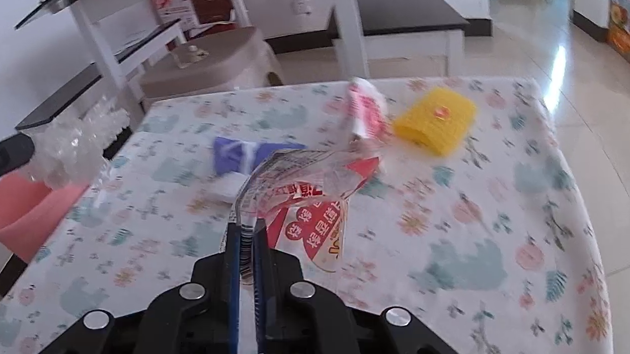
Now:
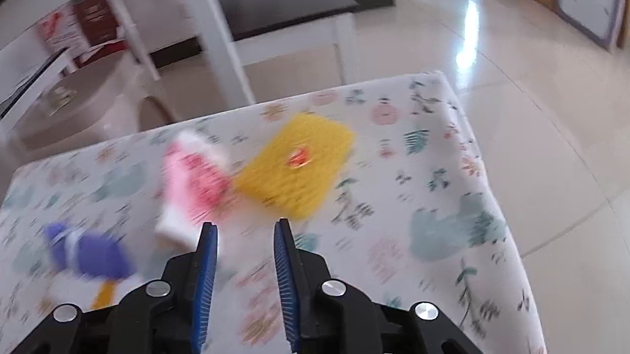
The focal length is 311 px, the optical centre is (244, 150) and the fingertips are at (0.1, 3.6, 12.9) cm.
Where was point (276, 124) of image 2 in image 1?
[419, 93]
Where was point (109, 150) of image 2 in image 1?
[268, 94]
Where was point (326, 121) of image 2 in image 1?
[458, 96]
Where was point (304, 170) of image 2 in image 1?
[446, 122]
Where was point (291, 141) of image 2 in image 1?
[435, 102]
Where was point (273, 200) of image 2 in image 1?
[421, 141]
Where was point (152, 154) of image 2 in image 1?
[313, 101]
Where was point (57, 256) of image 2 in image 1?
[228, 160]
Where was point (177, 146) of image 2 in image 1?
[357, 87]
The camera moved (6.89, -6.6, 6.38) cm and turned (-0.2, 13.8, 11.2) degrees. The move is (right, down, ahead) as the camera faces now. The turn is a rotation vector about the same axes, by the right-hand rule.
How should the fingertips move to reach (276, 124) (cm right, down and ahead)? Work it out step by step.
Match in image 1: (419, 93)
Lens distortion: too large to triangulate
Depth by eye ≈ 25.3 cm
Right of the camera = (x - centre x) · depth / focal length = (276 - 244) · 25.3 / 311 = 2.6 cm
Down from the camera = (y - centre y) · depth / focal length = (124 - 150) · 25.3 / 311 = -2.1 cm
From the fingertips = (right, down, depth) - fingertips = (2.6, -2.1, 25.3) - (0.1, 3.6, 12.9) = (2.5, -5.7, 12.4) cm
Would the fingertips close on that exact spot? no
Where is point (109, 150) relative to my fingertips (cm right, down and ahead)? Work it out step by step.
Match in image 1: (268, 94)
Lens distortion: too large to triangulate
Depth by eye ≈ 30.5 cm
Right of the camera ≈ -14.2 cm
Down from the camera ≈ 0.0 cm
From the fingertips = (right, down, depth) - fingertips = (-14.2, 0.0, 30.5) - (0.1, 3.6, 12.9) = (-14.3, -3.6, 17.6) cm
Would the fingertips close on that exact spot? no
